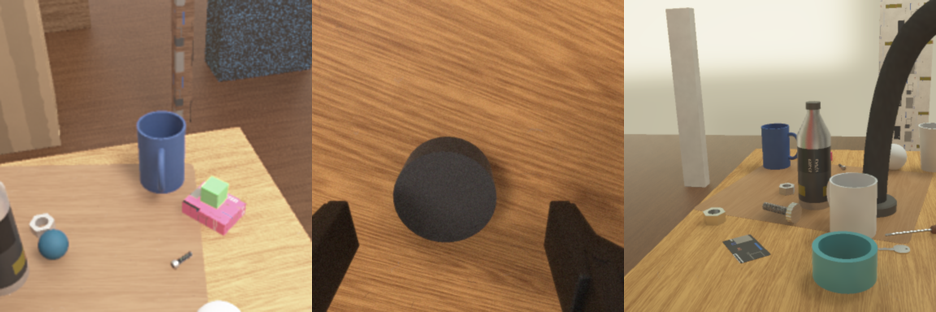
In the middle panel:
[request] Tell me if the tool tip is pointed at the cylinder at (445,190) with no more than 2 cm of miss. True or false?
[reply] true
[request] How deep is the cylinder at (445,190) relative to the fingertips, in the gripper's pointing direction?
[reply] 2.8 cm
